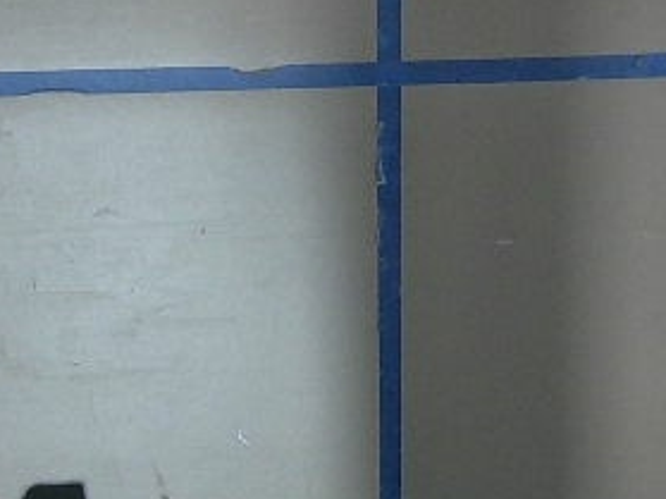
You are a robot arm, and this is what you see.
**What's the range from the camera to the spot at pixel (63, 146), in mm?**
Around 450 mm.

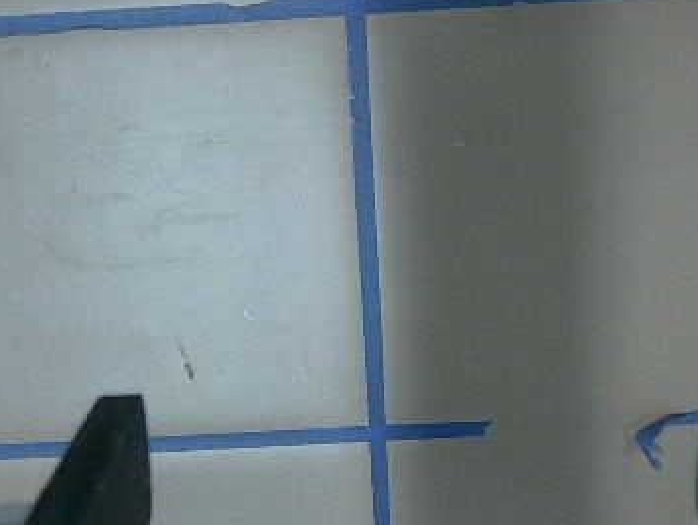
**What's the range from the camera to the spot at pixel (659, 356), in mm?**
Around 500 mm.

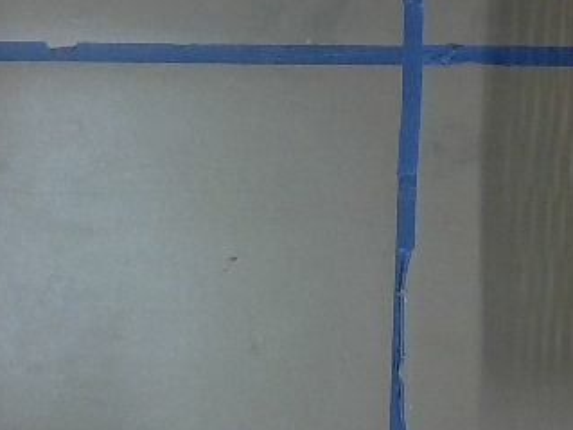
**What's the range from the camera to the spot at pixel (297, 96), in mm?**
Around 432 mm.

